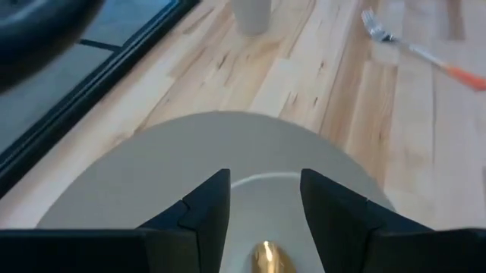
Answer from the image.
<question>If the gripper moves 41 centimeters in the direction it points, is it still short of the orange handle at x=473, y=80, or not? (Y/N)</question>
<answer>N</answer>
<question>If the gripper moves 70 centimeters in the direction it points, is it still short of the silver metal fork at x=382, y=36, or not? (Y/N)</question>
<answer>N</answer>
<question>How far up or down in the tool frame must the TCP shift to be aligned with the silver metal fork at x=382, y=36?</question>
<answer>The gripper should go 3.0 inches up.</answer>
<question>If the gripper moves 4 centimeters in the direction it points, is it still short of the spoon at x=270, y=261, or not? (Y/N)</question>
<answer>Y</answer>
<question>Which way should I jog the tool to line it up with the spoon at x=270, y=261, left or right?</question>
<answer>Right.</answer>
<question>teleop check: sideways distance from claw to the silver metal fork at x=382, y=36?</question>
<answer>Close to 8.4 inches right.</answer>
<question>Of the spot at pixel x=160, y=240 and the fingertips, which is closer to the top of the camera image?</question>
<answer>The fingertips are closer to the top edge than the spot at pixel x=160, y=240.</answer>
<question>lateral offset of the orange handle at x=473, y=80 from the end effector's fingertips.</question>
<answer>About 11.4 inches right.</answer>
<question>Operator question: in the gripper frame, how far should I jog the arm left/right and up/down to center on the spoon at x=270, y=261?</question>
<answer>The gripper should go 0.5 inches right and 4.6 inches down.</answer>
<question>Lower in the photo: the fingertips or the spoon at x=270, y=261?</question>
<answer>The spoon at x=270, y=261 is lower in the photo.</answer>
